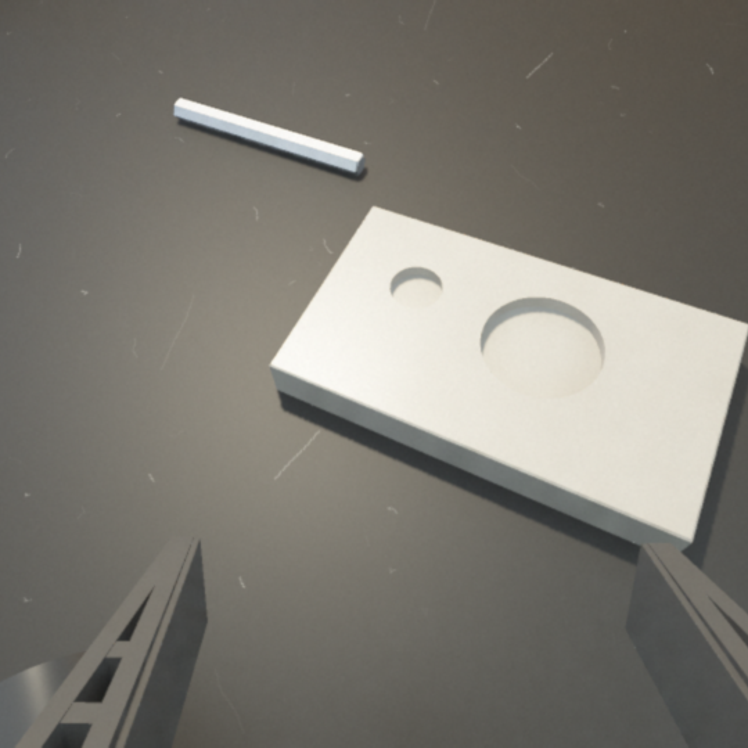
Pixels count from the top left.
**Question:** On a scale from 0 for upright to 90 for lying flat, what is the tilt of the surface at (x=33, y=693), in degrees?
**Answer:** About 75°

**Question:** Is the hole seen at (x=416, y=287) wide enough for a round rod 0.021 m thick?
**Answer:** Nope

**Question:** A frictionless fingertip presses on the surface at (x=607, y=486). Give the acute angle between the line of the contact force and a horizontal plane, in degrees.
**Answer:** About 90°

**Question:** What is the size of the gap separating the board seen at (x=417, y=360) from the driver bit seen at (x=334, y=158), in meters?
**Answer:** About 0.025 m

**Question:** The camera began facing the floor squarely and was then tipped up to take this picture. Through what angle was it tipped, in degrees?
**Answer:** About 31°

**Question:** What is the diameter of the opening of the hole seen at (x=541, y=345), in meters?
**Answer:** About 0.030 m

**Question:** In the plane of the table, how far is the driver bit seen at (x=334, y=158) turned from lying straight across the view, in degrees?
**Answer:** About 27°

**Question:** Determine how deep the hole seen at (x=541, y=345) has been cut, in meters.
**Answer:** About 0.004 m

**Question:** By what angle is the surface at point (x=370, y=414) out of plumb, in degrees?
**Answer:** About 1°

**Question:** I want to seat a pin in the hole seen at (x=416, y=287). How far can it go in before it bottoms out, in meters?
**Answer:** About 0.003 m

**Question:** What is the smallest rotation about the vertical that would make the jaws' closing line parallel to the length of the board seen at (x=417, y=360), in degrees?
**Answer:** About 27°

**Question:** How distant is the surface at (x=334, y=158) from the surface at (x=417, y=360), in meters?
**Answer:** About 0.086 m

